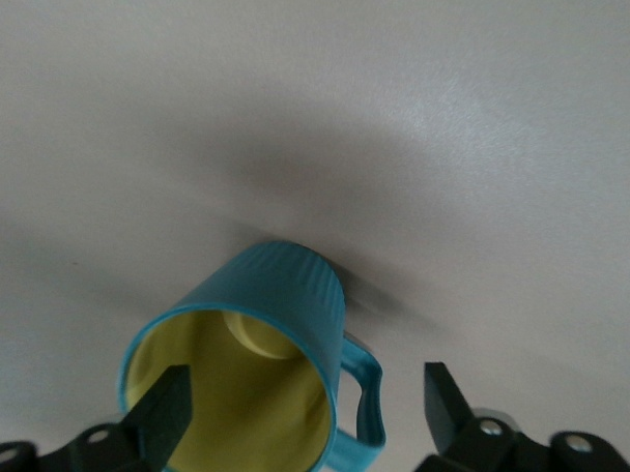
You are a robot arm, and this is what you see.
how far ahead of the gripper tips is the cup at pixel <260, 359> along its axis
68 mm ahead.
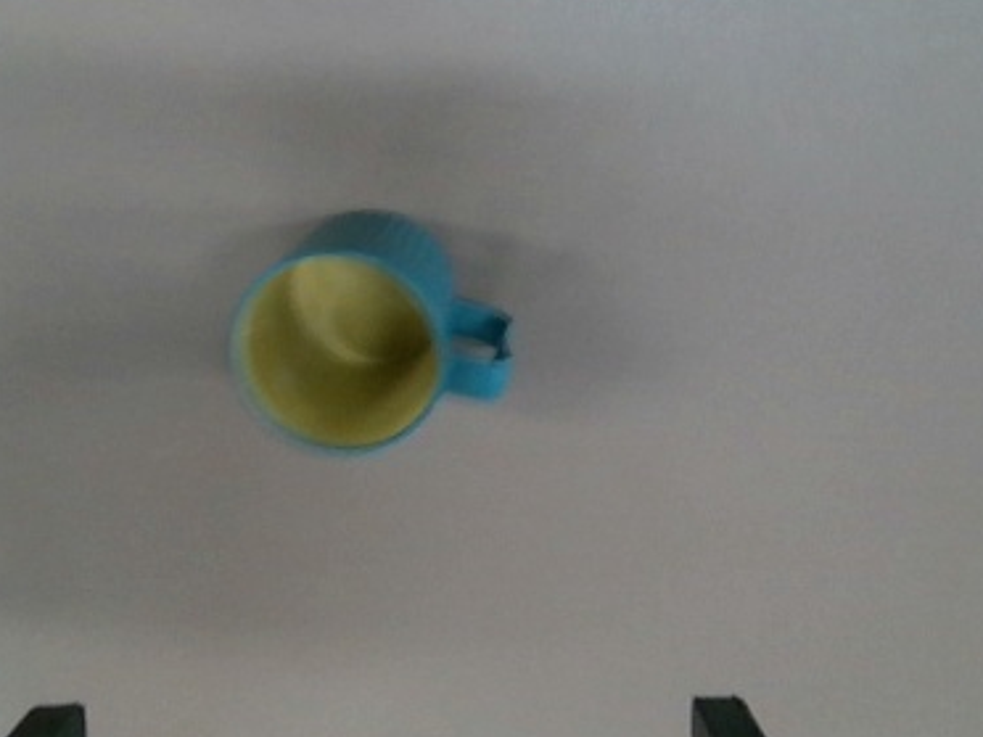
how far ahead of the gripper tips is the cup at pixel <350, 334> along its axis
324 mm ahead.
